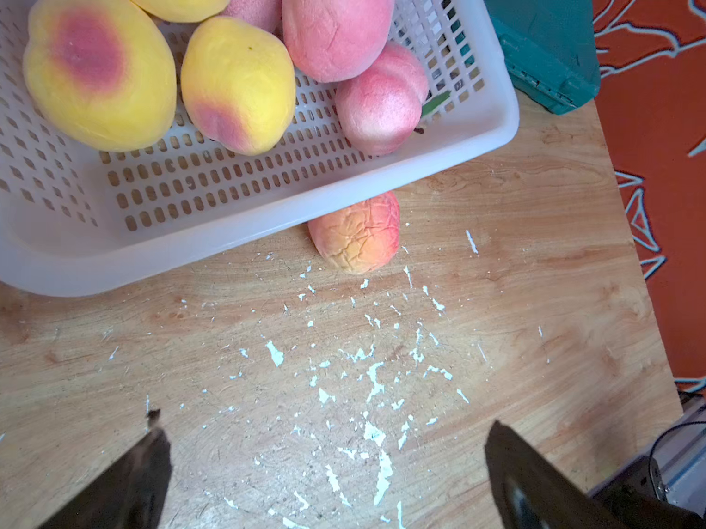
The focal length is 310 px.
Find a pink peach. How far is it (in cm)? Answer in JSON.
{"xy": [357, 234], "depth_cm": 22.6}
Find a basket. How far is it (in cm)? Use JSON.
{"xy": [73, 220], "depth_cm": 16.6}
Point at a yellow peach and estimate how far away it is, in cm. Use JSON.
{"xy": [98, 58], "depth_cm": 15.9}
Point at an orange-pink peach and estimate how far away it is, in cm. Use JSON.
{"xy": [378, 100], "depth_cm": 24.4}
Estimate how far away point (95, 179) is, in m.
0.211
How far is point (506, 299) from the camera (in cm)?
36.7
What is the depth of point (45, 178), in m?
0.158
